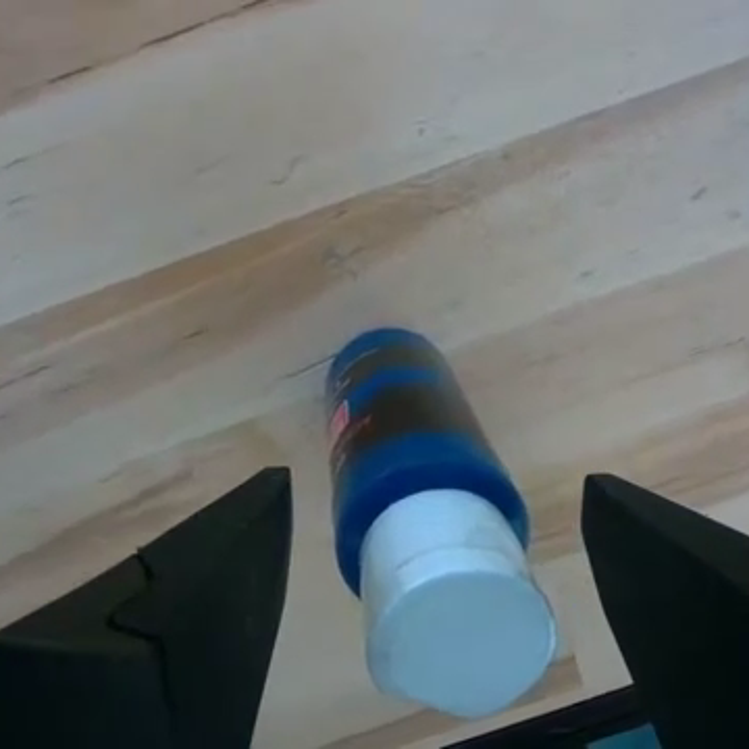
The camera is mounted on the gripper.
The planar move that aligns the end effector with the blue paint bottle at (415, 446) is 0.4 centimeters to the left and 0.5 centimeters up.
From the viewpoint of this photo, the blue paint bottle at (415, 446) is 11.6 centimeters away.
